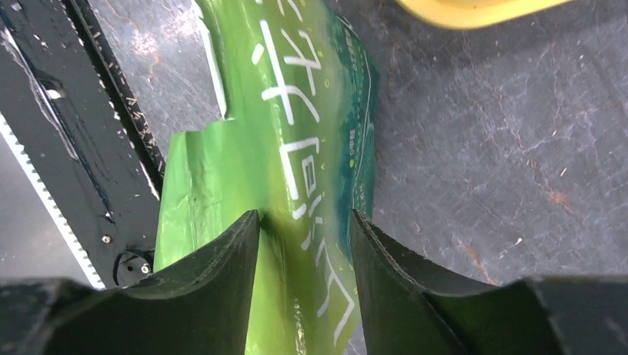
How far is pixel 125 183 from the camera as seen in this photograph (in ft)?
1.153

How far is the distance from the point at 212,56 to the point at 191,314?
113mm

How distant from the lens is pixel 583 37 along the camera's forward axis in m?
0.299

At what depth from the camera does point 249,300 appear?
121 millimetres

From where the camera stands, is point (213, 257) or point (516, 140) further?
point (516, 140)

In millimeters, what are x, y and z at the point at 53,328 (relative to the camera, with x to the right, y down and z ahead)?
(-27, 16, 34)

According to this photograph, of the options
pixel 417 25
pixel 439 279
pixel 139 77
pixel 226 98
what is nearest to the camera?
pixel 439 279

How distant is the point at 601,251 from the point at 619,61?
0.193 metres

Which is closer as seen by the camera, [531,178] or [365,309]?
[365,309]

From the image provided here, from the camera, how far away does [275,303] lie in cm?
14.4

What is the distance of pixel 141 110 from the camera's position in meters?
0.332

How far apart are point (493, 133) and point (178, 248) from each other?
300 mm

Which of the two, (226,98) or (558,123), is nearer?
(226,98)

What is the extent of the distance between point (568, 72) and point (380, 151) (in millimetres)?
185

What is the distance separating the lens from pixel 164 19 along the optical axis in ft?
1.010

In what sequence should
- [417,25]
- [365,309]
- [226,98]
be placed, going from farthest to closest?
[417,25]
[226,98]
[365,309]

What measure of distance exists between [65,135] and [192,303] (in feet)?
1.196

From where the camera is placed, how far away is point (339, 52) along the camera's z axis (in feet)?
0.581

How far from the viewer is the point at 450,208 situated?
0.347 metres

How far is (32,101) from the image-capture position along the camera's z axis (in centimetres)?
32.8

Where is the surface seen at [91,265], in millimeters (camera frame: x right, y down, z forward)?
(-259, 103, 378)

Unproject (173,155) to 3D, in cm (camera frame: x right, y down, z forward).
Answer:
(-7.8, -1.2, 18.3)

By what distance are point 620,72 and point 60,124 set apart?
54.4cm
